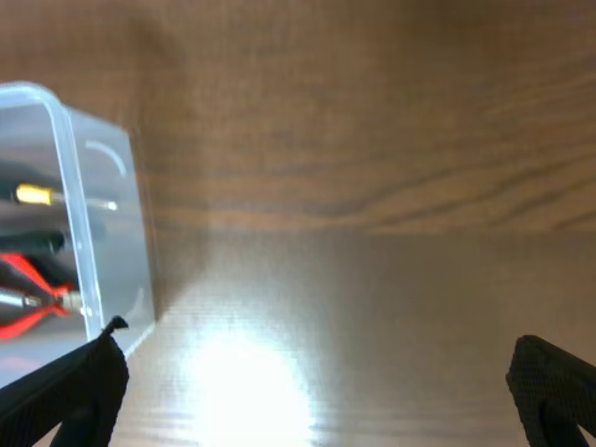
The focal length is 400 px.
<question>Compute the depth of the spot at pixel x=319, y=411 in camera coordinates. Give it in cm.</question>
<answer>around 32.5 centimeters</answer>
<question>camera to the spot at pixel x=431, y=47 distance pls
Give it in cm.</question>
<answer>around 29.1 centimeters</answer>
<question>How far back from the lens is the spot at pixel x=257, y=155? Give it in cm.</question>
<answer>around 31.1 centimeters</answer>
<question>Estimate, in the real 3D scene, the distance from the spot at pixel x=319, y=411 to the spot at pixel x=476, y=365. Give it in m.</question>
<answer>around 0.130 meters</answer>
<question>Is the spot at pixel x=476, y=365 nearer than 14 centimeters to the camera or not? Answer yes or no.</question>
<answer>no</answer>
